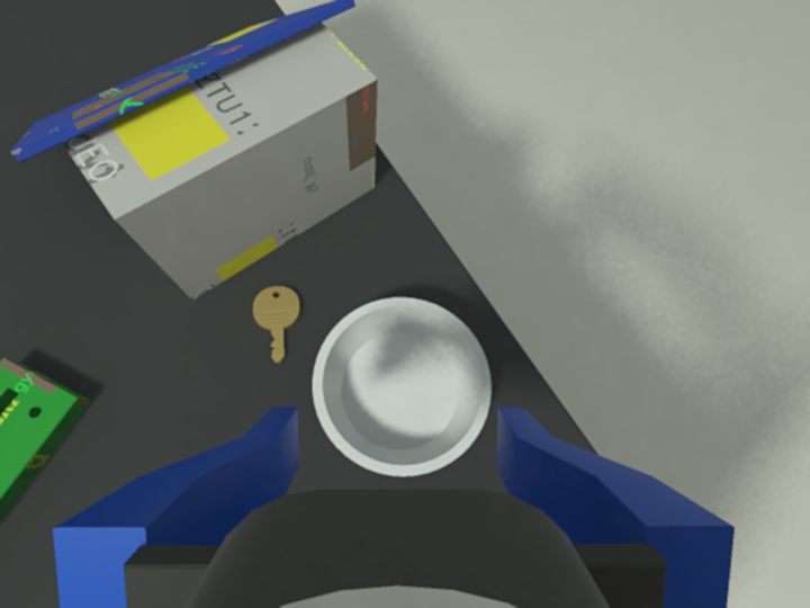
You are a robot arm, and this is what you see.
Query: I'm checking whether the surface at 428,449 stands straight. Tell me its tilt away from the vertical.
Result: 24°
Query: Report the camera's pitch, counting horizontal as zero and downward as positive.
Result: 68°
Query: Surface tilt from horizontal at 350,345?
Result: 67°
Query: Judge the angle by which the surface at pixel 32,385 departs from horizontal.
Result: 0°
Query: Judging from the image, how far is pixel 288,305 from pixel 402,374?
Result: 7 cm
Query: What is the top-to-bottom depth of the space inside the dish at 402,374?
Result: 2 cm
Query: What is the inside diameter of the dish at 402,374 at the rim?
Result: 8 cm
